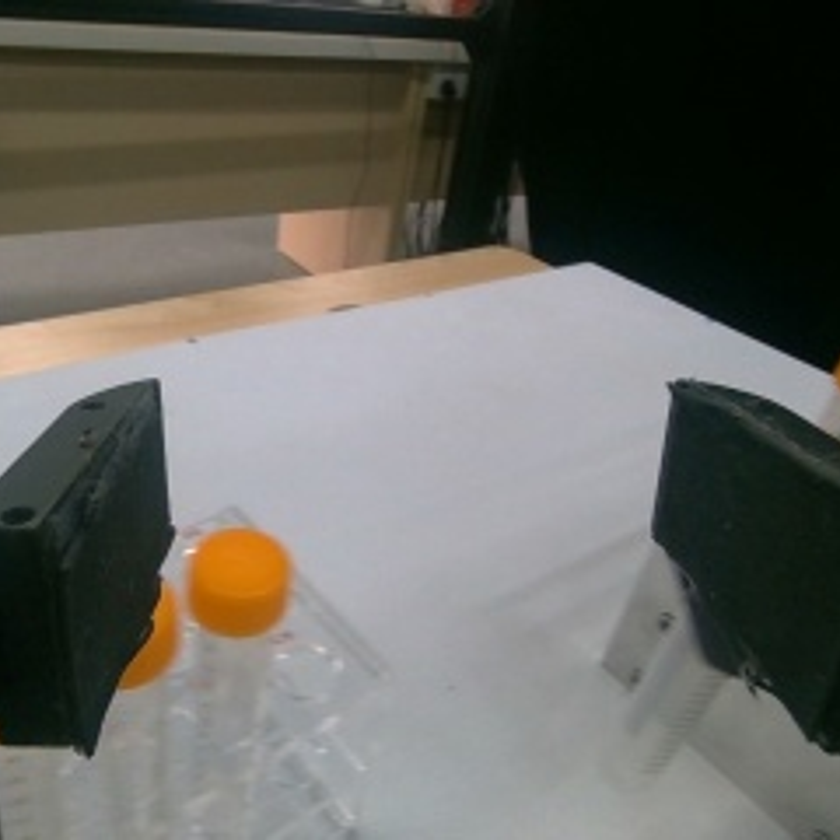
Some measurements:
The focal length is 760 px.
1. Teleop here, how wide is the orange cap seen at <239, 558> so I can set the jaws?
about 1.9 cm
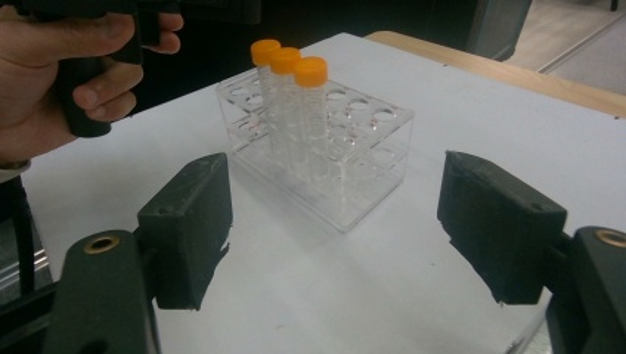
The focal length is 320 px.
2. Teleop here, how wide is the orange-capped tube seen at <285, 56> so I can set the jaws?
about 1.8 cm
